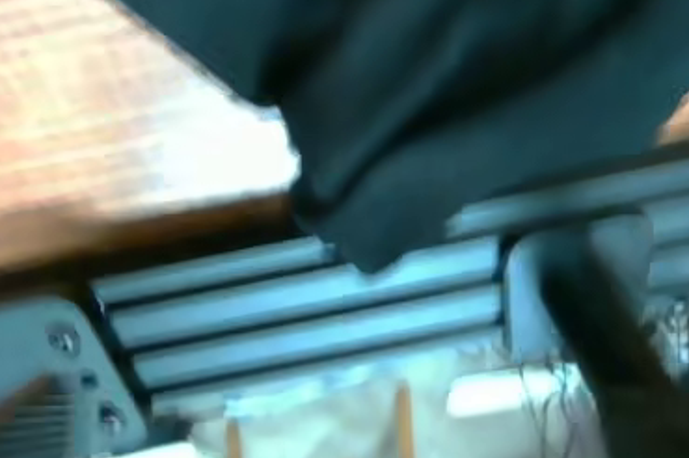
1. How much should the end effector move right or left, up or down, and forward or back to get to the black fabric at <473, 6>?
Right by 0.037 meters; up by 0.045 meters; forward by 0.105 meters.
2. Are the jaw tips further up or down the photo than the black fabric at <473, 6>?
Down.
